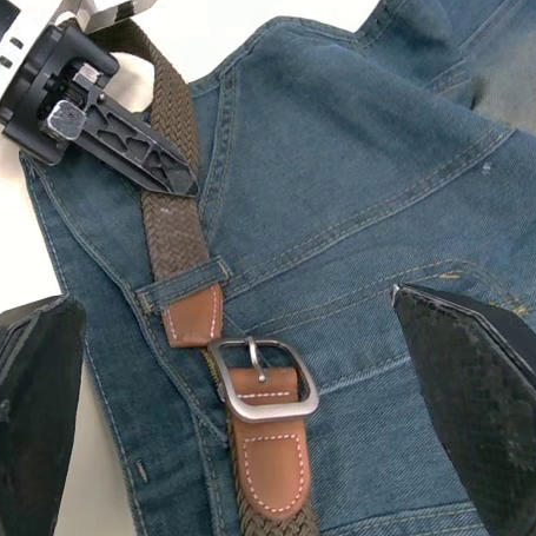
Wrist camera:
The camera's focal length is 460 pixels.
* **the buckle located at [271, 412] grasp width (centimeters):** 4.2
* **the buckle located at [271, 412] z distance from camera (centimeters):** 19.2
